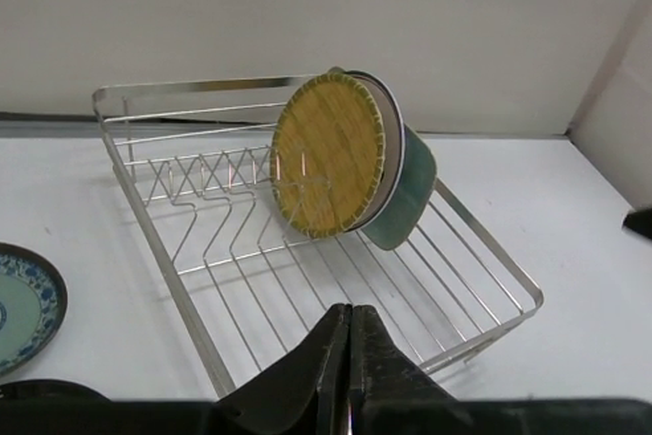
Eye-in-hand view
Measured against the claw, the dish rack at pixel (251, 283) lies left.
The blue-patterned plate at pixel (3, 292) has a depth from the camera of 45.0 centimetres.
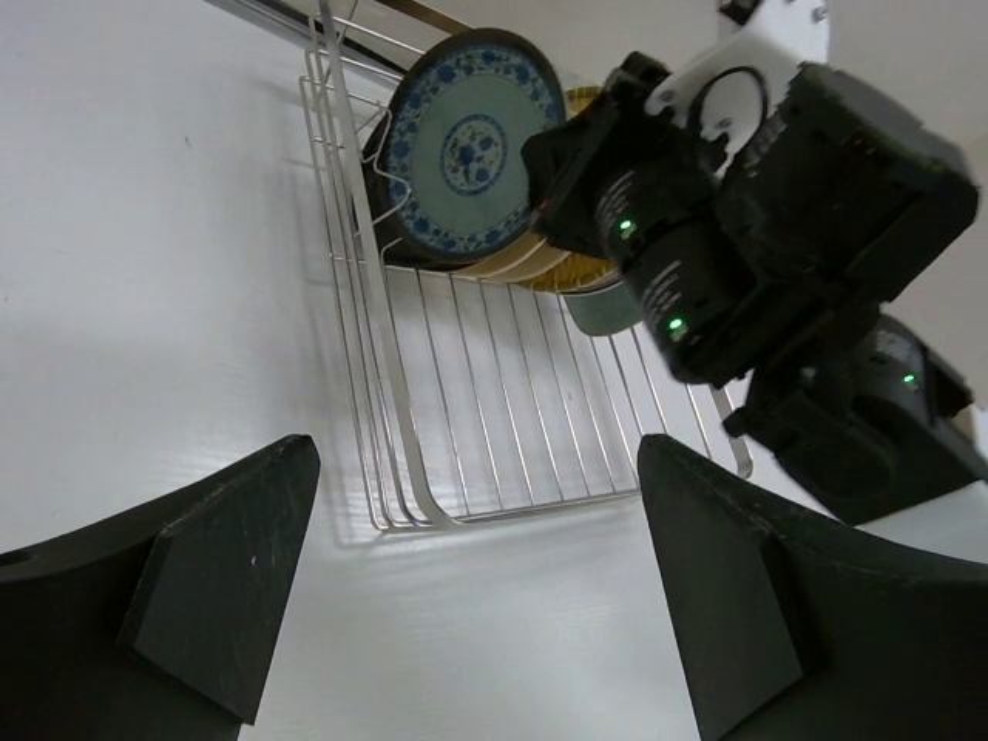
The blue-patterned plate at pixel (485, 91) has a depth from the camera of 39.2 centimetres.
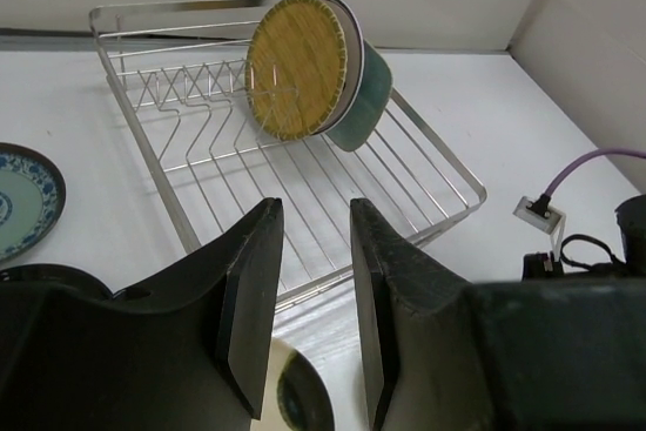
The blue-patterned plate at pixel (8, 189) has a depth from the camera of 45.1 centimetres.
